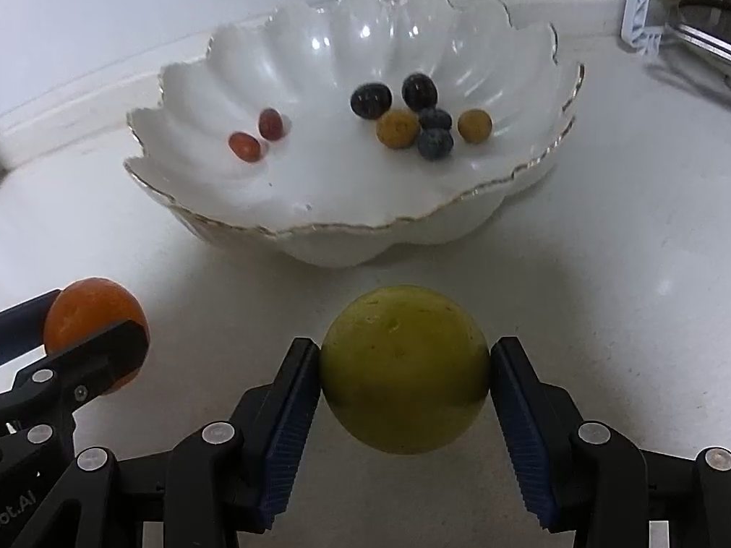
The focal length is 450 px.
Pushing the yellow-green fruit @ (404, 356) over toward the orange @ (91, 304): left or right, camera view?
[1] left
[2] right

1

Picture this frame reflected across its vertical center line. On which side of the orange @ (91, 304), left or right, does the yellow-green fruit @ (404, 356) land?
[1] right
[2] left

2

